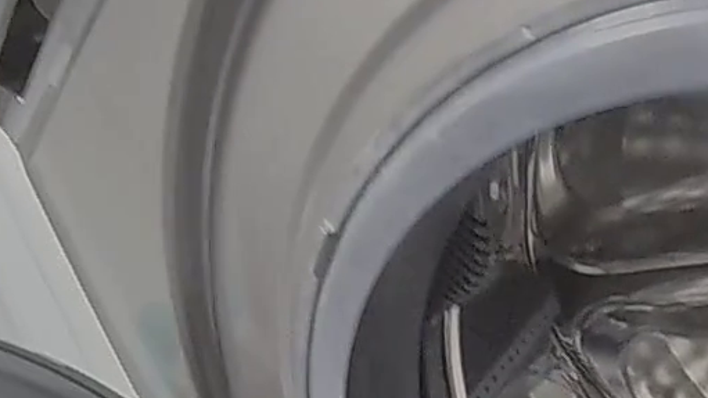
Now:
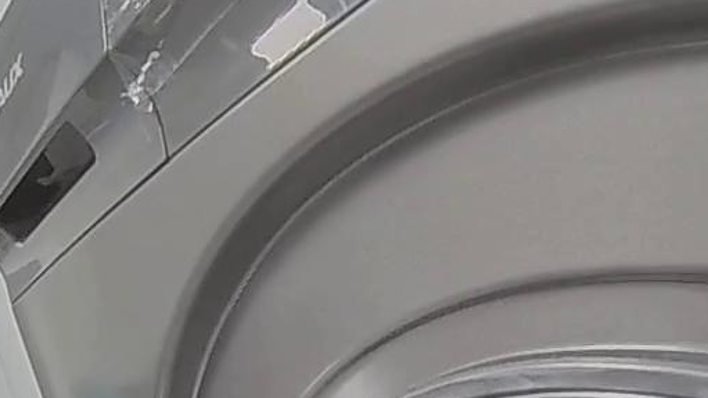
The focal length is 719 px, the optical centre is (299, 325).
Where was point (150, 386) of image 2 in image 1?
[160, 196]
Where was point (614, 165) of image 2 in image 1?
out of view
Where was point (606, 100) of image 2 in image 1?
out of view
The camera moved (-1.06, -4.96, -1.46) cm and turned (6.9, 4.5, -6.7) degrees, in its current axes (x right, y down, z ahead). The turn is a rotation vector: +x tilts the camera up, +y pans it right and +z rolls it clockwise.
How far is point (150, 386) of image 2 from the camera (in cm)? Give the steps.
Same point in image 1: (160, 196)
Lens distortion: small
Corrected for the turn = (160, 196) rotated by (-6.9, -4.5, 6.7) degrees = (114, 264)
Shift in y = 264 - 386 = -122 px
Pixels from centre = 264 - 325 = -61 px
Depth = (focal length * move down - pixels from centre * move ahead) / shift = (719 * (-4.96) - (-61) * (-1.46)) / (-122) = (-3566.24 - 89.06) / (-122) = -3655.3 / (-122) = 30.0 cm
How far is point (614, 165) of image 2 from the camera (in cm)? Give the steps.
Same point in image 1: out of view, so can't triangulate
Depth ≈ 13.5 cm
